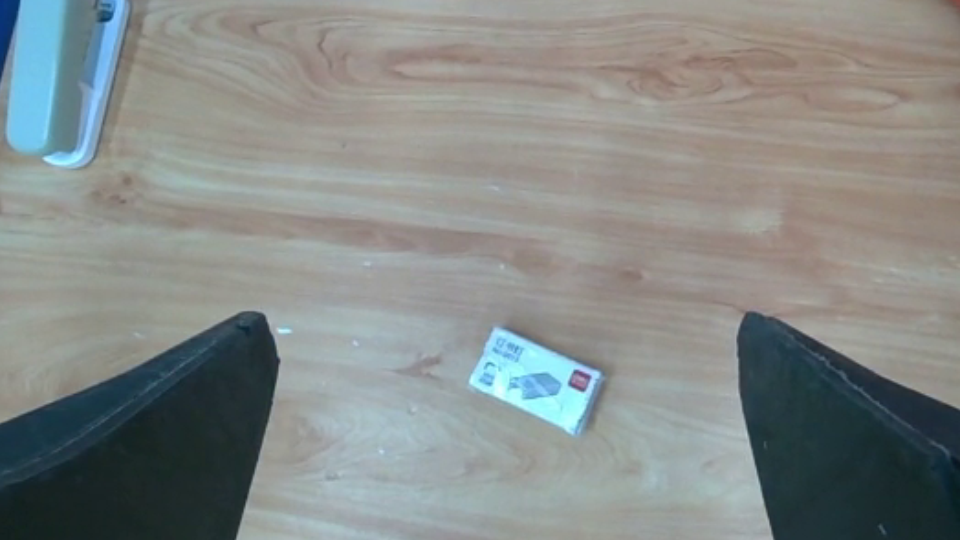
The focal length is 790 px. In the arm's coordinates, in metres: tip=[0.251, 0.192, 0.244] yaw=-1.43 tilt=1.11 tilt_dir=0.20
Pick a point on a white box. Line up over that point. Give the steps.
White box: pixel (537, 379)
Spot straight below the gripper: (560, 389)
Error right in the picture ≈ -0.010 m
Error up in the picture ≈ 0.005 m
Picture right, in the arm's axes = (cos(yaw), sin(yaw)) = (cos(-1.43), sin(-1.43)) = (0.140, -0.990)
Picture up, in the arm's axes = (-sin(yaw), cos(yaw)) = (0.990, 0.140)
Move = error right × picture right + error up × picture up = -0.010 × (0.140, -0.990) + 0.005 × (0.990, 0.140) = (0.004, 0.011) m
Target = tip + move = (0.251, 0.192) + (0.004, 0.011) = (0.255, 0.203) m
Length of the move = √(0.004² + 0.011²) = 0.012 m
Lined up to begin with (within 0.02 m)? 0.012 < 0.02, so yes
